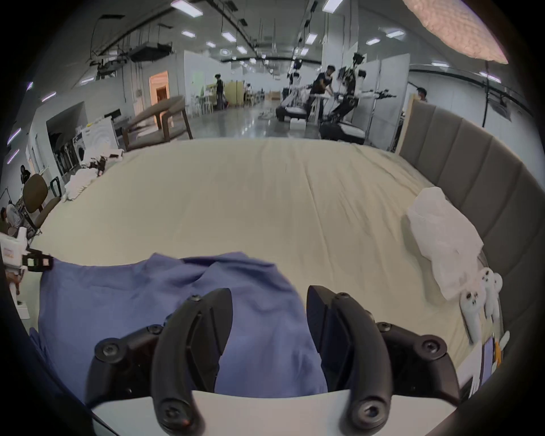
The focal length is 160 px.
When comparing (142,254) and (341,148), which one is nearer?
(142,254)

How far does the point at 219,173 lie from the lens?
16.32 inches

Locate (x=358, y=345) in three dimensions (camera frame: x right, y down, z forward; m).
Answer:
(0.036, 0.053, 0.047)

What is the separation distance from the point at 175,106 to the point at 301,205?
132.6 cm

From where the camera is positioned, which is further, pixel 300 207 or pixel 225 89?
pixel 225 89

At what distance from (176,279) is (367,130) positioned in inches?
139.87

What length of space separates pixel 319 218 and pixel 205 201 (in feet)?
0.774

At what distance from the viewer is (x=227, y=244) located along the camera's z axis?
247mm

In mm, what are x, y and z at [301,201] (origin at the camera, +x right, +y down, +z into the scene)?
(59, -35, 332)

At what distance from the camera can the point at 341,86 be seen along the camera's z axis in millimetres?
1750

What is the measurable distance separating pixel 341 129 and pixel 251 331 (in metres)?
2.394

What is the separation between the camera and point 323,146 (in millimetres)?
621

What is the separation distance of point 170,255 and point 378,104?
339.4cm

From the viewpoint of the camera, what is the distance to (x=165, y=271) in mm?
187

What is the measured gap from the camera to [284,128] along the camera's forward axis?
2.893 m

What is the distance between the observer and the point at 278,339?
0.485ft

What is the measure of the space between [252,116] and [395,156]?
4.307m

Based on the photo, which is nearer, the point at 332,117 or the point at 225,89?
the point at 332,117

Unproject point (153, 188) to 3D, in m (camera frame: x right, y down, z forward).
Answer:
(-0.327, -0.081, 0.361)

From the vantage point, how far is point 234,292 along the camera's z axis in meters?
0.182

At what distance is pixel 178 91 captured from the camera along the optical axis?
4.339 metres

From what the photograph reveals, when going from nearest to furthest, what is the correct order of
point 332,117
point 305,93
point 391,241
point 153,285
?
point 153,285
point 391,241
point 332,117
point 305,93

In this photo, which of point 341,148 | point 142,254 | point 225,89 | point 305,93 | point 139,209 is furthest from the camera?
point 225,89
